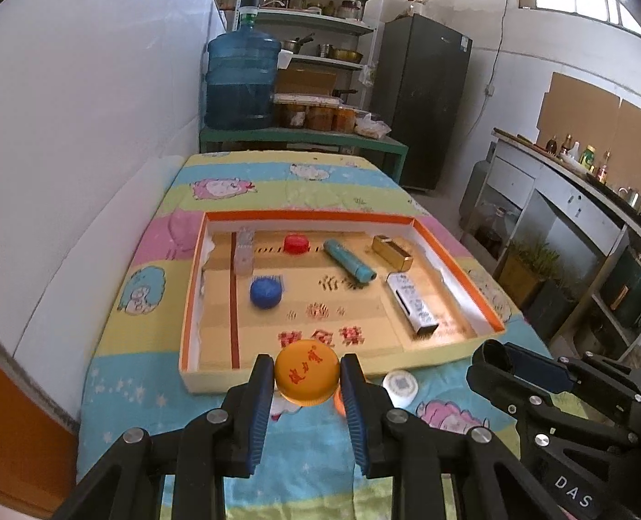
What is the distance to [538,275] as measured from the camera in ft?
3.465

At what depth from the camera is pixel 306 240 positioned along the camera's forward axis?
344mm

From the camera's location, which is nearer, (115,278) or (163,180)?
(115,278)

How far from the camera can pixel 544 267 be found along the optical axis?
107.5 cm

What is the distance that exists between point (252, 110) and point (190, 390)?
39.34 inches

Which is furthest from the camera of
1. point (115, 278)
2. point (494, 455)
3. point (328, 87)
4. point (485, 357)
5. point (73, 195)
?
point (328, 87)

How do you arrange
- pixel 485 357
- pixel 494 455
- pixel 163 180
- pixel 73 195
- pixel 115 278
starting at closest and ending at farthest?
pixel 494 455 < pixel 485 357 < pixel 73 195 < pixel 115 278 < pixel 163 180

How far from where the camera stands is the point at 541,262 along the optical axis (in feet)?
3.578

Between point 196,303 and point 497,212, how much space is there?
165.3 cm

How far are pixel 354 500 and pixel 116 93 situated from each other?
0.450 meters

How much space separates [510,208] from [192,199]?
1560 millimetres

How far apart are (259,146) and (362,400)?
1244 mm

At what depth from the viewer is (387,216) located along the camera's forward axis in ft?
1.326

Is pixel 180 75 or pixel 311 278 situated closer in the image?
pixel 311 278

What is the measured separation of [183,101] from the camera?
57.1cm

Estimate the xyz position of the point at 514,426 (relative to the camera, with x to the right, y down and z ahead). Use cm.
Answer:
(18.6, 14.9, 18.3)

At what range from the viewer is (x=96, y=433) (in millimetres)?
127

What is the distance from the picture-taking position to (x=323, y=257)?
342mm

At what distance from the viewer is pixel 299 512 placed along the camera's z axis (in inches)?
4.80

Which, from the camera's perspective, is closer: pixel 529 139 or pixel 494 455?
pixel 494 455

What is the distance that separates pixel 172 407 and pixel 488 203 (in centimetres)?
170.5

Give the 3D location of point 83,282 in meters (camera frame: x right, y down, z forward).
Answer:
(-0.214, 0.014, 0.188)

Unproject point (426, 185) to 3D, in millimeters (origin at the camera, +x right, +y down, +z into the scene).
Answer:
(917, -665, 2283)
